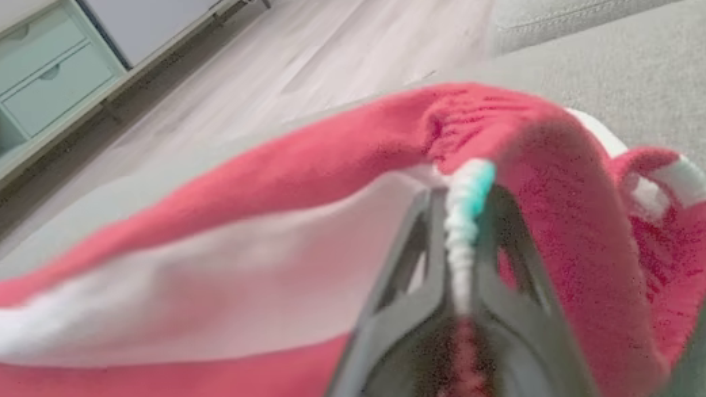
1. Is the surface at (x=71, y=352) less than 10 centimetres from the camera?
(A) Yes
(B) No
B
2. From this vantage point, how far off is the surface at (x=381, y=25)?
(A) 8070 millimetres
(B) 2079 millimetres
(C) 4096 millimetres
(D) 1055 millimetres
B
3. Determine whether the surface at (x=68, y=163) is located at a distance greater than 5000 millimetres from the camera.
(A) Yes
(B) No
B
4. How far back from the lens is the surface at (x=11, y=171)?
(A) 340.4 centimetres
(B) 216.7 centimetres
B
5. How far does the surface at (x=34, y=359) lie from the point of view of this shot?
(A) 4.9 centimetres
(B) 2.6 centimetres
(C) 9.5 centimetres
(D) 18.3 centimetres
D
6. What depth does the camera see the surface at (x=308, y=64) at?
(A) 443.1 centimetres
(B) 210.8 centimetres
B
